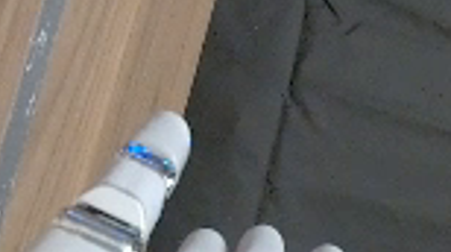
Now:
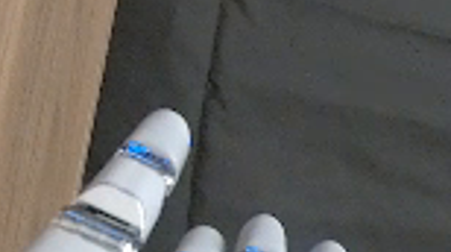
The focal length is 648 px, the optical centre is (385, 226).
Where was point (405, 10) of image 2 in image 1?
out of view
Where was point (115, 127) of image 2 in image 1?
[173, 225]
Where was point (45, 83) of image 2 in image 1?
hidden
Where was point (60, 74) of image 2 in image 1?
hidden
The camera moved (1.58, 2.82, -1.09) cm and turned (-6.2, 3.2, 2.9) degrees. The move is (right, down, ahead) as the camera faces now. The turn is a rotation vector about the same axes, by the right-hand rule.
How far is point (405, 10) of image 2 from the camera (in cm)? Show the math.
Match in image 1: out of view, so can't triangulate
Estimated depth: about 65.6 cm
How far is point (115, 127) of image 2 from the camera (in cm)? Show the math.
Match in image 1: (173, 225)
Lens distortion: small, but non-square pixels can throw off triangulation
Estimated depth: about 56.5 cm
